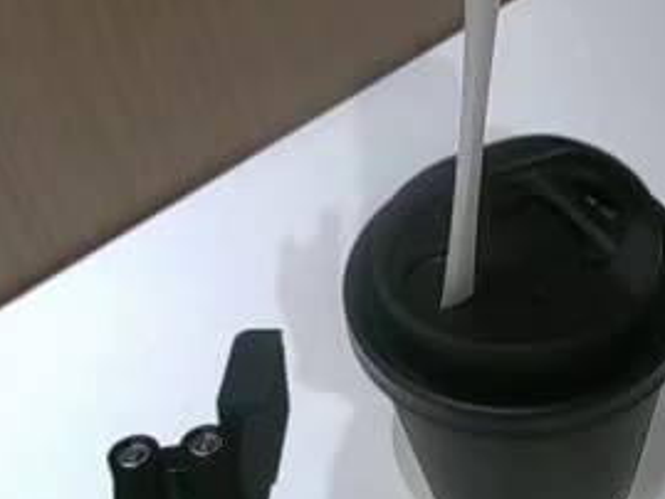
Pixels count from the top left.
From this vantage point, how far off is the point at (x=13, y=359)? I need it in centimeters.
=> Around 39.3 cm.
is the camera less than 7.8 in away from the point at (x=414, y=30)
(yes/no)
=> no
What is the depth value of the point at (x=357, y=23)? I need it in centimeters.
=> Its depth is about 45.6 cm.
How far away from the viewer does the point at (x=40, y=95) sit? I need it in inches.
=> About 14.8 in.
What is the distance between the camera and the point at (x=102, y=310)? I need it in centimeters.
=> 40.2 cm, roughly.
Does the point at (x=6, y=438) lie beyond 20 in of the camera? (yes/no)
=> no
